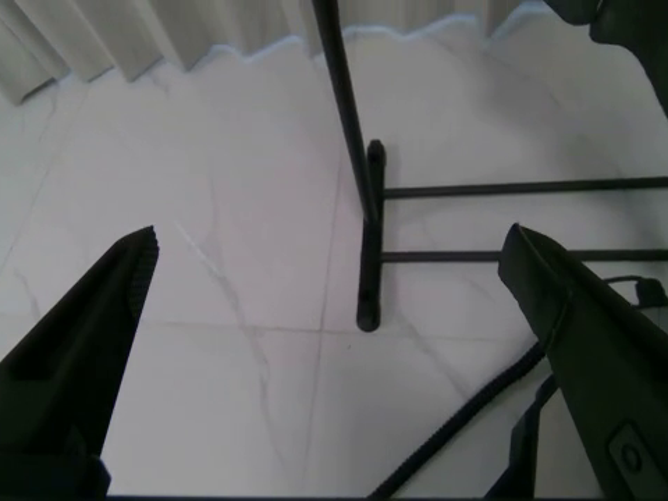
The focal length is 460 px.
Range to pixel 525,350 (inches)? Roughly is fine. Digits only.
29
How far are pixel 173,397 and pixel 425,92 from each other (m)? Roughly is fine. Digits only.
0.82
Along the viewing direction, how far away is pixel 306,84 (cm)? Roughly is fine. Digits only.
111
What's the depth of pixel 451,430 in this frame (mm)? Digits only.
691
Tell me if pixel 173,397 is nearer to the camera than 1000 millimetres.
Yes
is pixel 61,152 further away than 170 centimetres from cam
No
